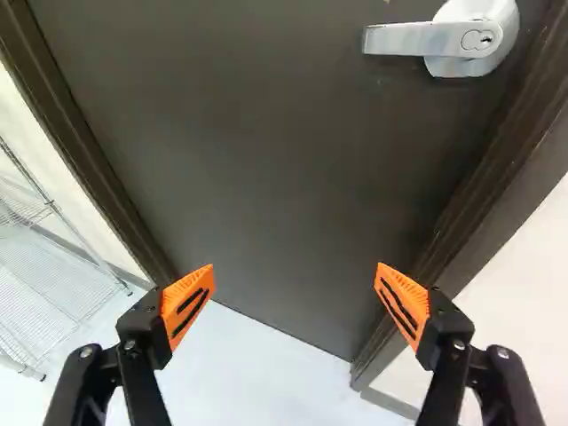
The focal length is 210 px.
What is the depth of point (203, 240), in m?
0.705
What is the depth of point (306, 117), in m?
0.337
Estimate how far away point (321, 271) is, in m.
0.561
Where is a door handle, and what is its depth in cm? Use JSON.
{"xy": [470, 35], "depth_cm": 17.7}
